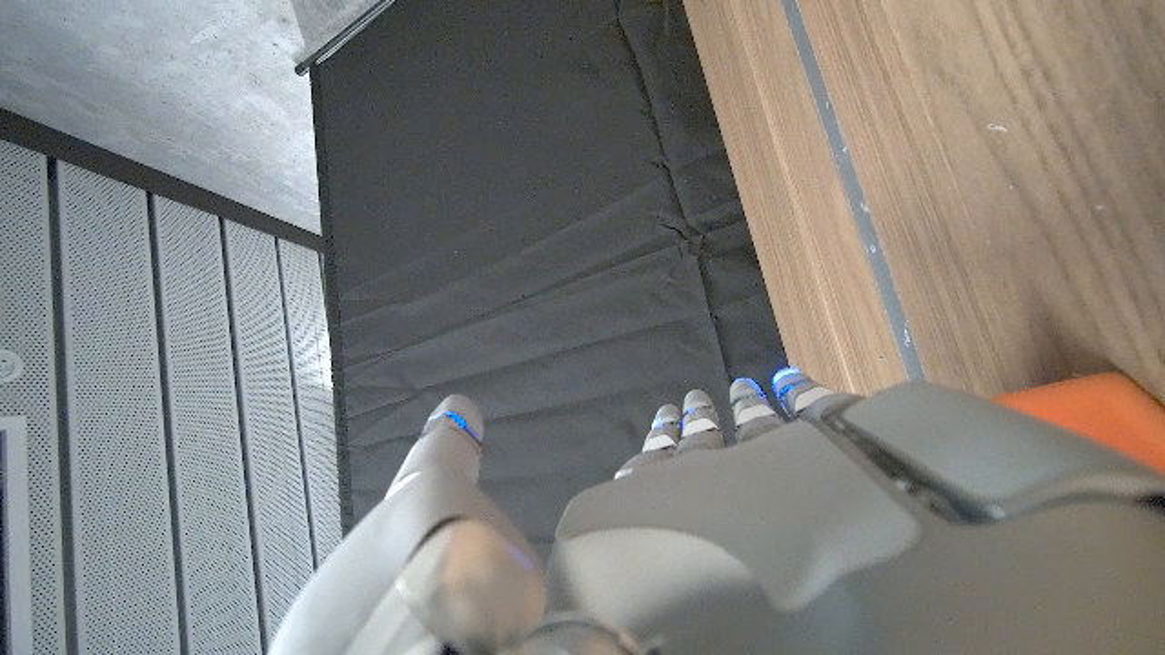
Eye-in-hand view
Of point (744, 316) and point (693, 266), point (693, 266) is higher.
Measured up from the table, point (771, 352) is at 0.0 inches.
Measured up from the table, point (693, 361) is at 4.0 inches.
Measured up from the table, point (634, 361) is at 7.5 inches.
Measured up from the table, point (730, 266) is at 0.7 inches.
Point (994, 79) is 0.0 inches above the table.
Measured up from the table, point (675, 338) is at 4.7 inches.
